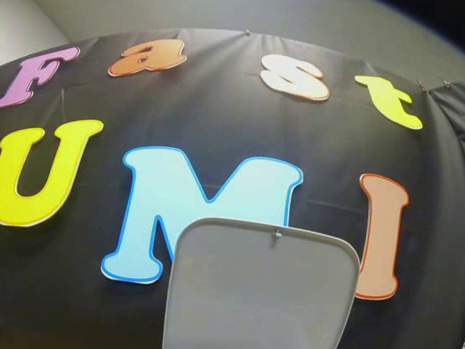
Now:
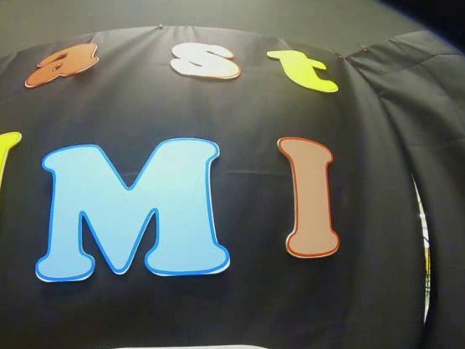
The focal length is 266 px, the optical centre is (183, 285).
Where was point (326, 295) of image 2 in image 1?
[371, 336]
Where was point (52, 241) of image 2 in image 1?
[123, 239]
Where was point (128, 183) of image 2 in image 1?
[209, 196]
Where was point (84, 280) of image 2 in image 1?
[149, 284]
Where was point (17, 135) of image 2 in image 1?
[99, 124]
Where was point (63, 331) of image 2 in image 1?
[114, 328]
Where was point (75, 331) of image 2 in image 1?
[126, 330]
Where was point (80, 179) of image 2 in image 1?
[160, 182]
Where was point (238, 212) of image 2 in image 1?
hidden
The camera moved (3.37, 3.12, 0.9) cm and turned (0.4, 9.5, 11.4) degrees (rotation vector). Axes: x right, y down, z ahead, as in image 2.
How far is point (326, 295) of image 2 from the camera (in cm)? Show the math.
Match in image 1: (371, 336)
Lens distortion: too large to triangulate
Depth by eye ~ 53.4 cm
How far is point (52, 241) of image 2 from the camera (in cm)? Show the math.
Match in image 1: (123, 239)
Lens distortion: too large to triangulate
Depth by eye ~ 43.2 cm
